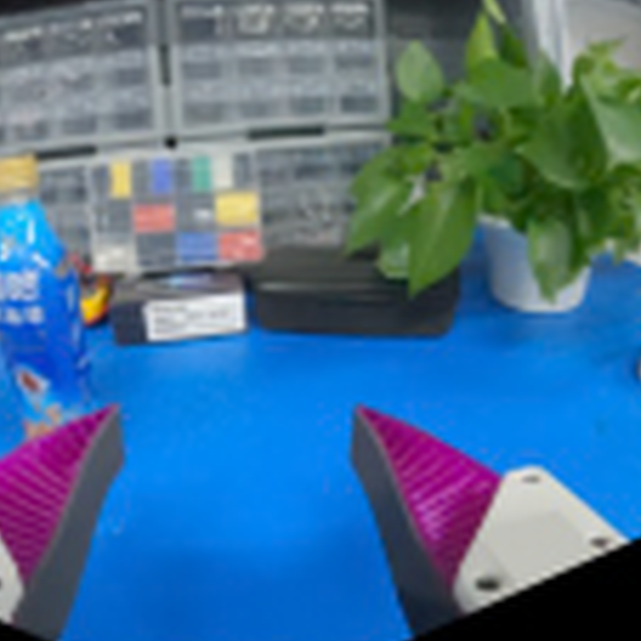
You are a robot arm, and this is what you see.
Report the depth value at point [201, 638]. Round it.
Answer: 21 cm
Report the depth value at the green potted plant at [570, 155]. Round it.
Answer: 34 cm
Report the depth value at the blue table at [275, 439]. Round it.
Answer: 37 cm
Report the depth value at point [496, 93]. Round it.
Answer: 39 cm
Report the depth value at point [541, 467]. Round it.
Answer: 32 cm
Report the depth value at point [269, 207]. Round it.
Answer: 62 cm
